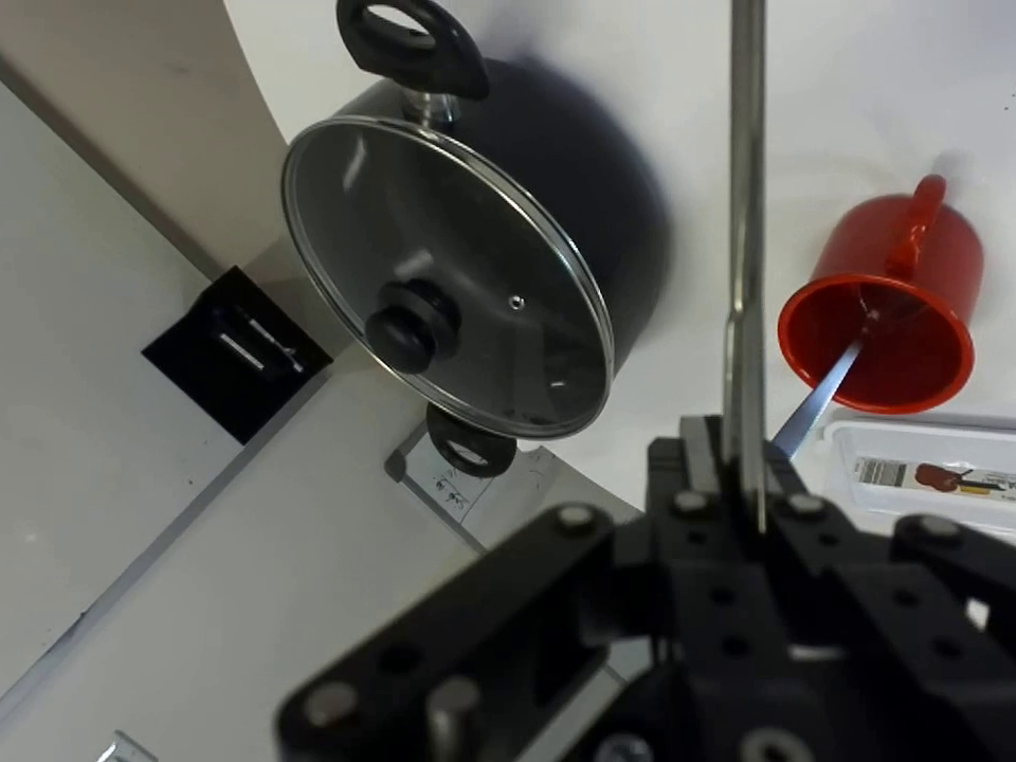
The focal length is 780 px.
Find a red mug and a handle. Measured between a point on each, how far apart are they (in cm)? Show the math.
Red mug: pixel (903, 257), depth ≈ 35.6 cm
Handle: pixel (428, 59), depth ≈ 36.0 cm
Gap across the image ≈ 23.7 cm
Depth gap = 36.0 - 35.6 = 0.4 cm
Straight-line distance = √(gap across the image² + depth gap²) = √(23.7² + 0.4²) = 23.7 cm
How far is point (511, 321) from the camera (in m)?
0.44
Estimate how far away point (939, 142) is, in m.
0.38
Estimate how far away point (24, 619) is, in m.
1.00
